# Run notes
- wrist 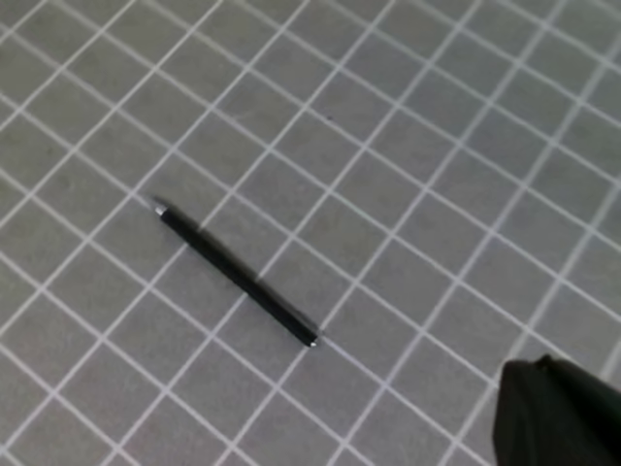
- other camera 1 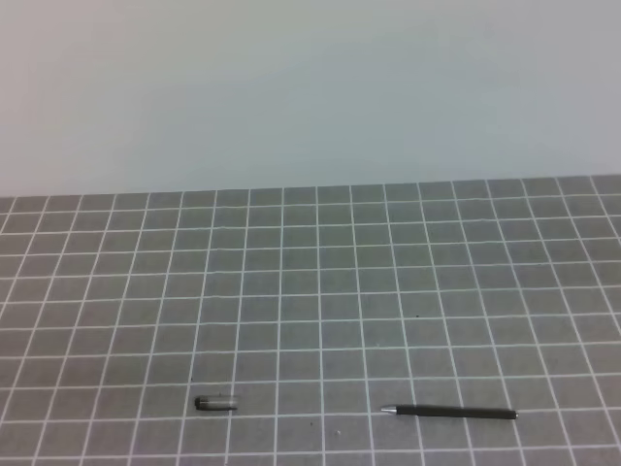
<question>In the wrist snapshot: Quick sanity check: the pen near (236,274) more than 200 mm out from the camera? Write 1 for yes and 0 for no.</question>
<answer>1</answer>
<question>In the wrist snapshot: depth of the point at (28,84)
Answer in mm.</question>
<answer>399</answer>
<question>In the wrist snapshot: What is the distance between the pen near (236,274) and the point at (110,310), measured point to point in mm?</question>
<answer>77</answer>
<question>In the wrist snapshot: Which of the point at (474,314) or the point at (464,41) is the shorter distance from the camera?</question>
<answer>point at (474,314)</answer>
